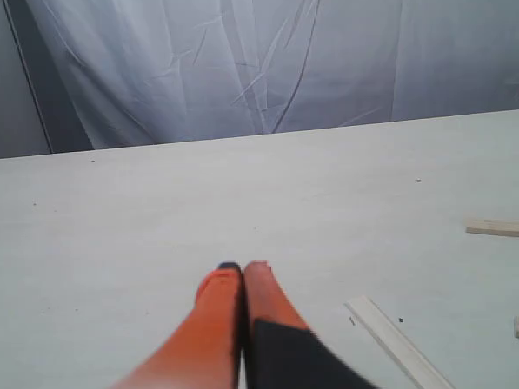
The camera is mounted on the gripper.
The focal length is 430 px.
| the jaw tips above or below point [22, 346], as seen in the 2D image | above |
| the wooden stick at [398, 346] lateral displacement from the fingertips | 0.120 meters right |
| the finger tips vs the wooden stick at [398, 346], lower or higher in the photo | higher |
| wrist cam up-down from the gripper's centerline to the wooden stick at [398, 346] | 0.164 meters down |
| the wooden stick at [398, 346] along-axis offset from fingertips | 0.164 meters |
